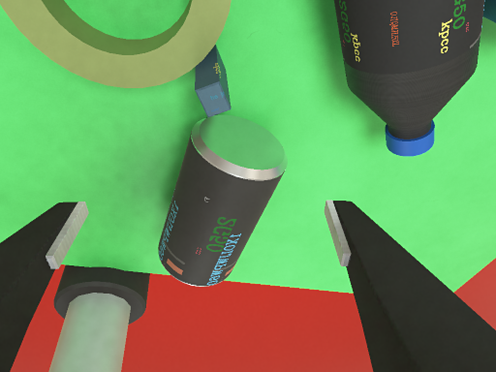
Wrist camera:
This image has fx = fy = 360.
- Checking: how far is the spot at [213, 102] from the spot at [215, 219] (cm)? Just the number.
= 7.8
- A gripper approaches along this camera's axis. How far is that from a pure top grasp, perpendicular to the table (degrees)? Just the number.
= 42
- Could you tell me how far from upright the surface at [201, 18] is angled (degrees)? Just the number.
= 90
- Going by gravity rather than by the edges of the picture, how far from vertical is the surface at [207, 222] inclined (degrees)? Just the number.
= 70
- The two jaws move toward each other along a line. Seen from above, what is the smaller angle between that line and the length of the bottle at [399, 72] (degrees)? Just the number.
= 71
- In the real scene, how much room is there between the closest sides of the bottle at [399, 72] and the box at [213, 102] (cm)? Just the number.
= 6.8
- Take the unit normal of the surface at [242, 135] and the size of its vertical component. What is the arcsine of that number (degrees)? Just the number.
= 0
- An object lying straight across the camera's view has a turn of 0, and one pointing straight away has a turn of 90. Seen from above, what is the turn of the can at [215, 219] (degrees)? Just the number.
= 70
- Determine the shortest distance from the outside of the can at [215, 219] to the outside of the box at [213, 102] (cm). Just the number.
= 2.0
